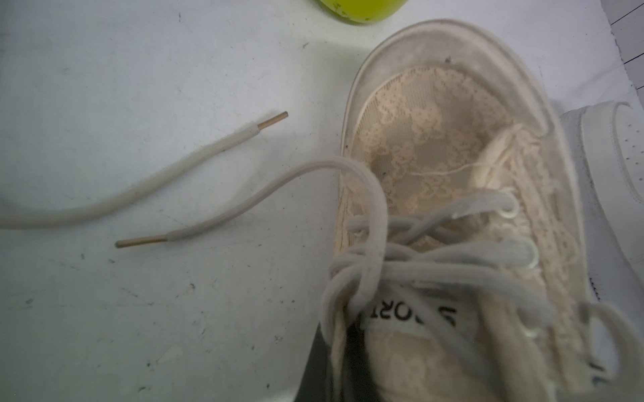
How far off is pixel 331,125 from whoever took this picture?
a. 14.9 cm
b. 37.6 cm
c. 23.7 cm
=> a. 14.9 cm
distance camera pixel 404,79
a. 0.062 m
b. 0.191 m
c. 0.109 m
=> c. 0.109 m
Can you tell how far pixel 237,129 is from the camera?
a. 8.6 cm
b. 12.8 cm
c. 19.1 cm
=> b. 12.8 cm
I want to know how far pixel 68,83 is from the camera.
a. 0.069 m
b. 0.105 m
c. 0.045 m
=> b. 0.105 m
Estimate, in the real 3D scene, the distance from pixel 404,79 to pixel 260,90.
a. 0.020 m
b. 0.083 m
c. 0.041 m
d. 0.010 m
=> b. 0.083 m
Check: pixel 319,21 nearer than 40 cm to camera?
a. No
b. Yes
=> b. Yes
